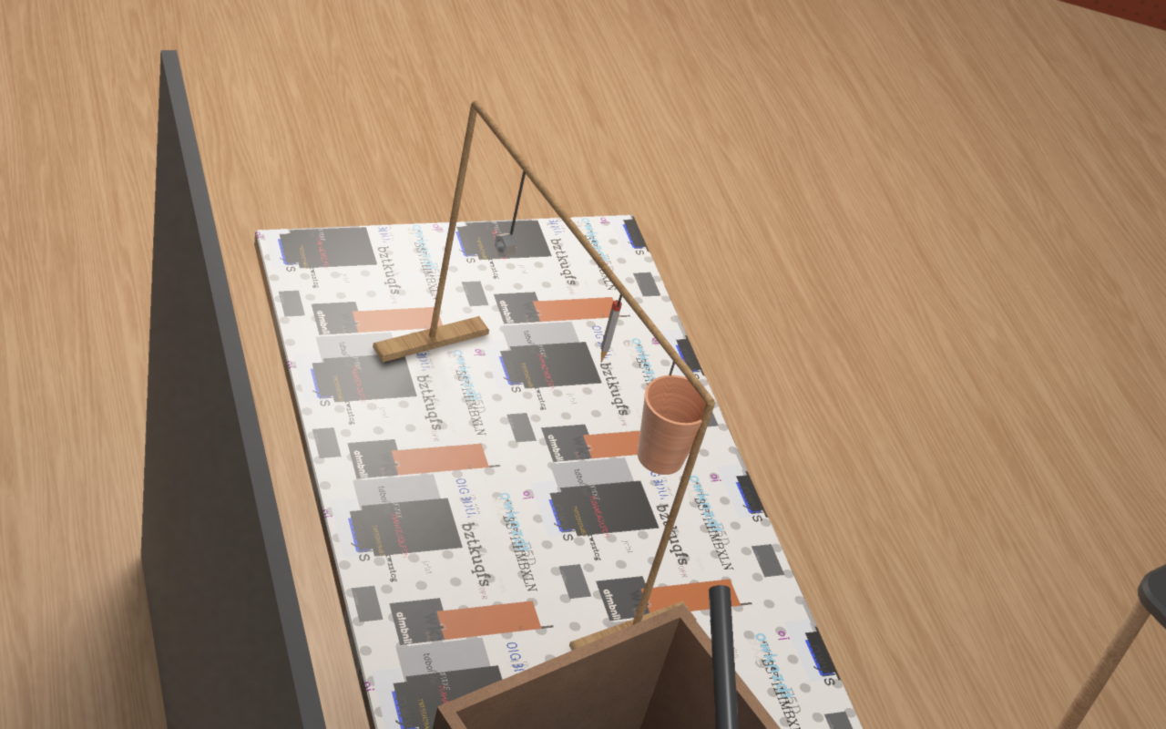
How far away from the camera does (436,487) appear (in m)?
2.307

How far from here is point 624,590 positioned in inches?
88.38

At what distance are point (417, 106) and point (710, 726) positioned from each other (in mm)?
2319

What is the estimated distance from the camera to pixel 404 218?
3.746 meters

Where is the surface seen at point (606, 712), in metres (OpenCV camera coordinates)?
(0.025, 0.374, 2.003)

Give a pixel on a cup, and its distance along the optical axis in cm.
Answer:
(669, 424), 193.6 cm

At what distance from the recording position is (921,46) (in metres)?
4.576

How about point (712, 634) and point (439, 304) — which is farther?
point (439, 304)

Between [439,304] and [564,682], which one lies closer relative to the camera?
[564,682]

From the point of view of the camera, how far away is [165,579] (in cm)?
269.1

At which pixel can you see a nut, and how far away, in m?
(505, 245), 2.211 m

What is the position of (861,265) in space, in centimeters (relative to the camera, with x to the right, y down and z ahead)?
(58.5, -20.8, 391.5)

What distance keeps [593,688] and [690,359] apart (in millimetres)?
720

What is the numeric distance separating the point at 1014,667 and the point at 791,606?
1.069 meters

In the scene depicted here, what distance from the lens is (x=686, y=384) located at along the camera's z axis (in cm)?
198.8

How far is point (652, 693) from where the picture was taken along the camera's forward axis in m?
2.038

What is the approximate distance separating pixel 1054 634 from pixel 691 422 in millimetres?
1514

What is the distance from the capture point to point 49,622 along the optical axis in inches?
113.99
